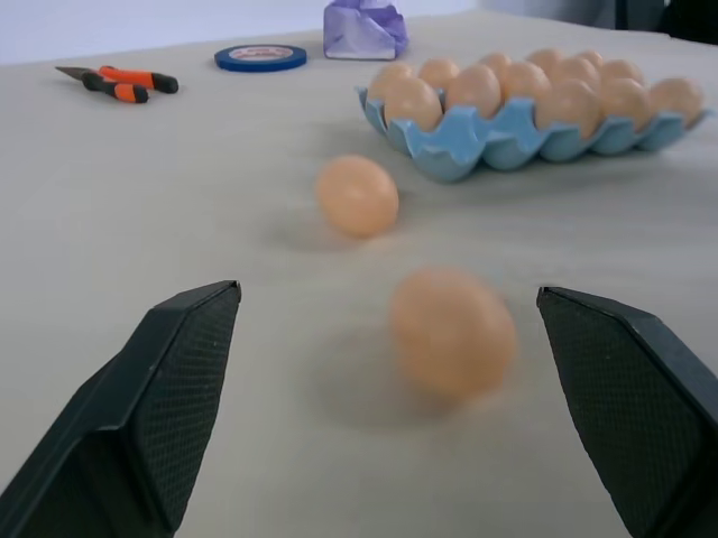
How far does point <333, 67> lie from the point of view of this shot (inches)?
22.0 in.
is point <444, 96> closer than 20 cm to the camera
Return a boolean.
False
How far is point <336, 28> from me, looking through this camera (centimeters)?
55.6 cm.
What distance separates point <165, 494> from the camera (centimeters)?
6.5 cm.
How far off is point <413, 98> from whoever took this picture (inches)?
11.9 in.
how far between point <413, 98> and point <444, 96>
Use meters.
0.036 m.
